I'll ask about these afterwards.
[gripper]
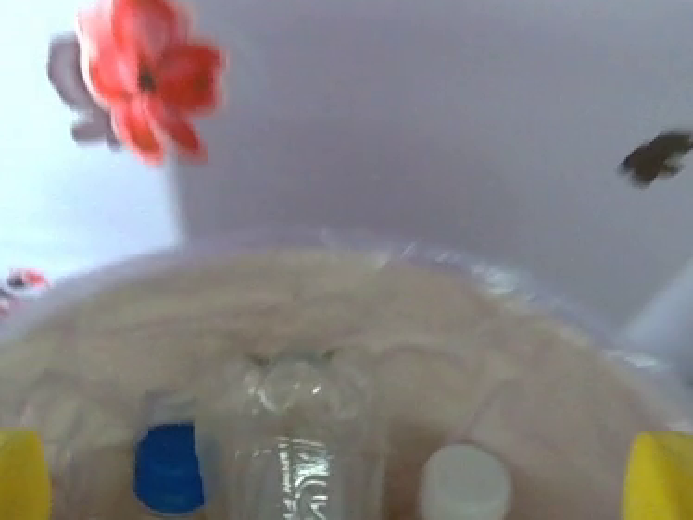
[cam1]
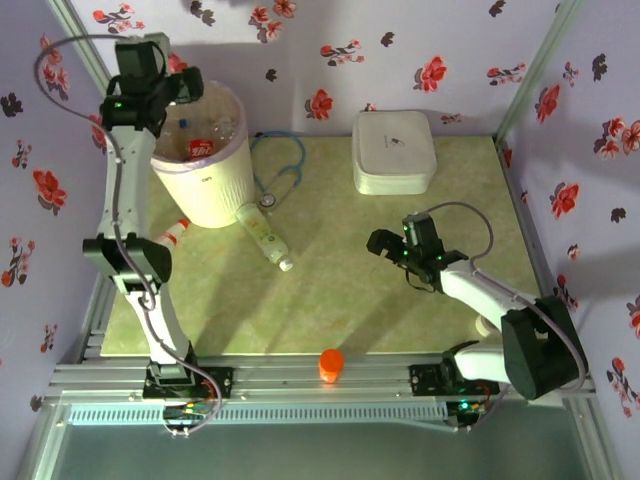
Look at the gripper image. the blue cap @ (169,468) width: 0.9 in.
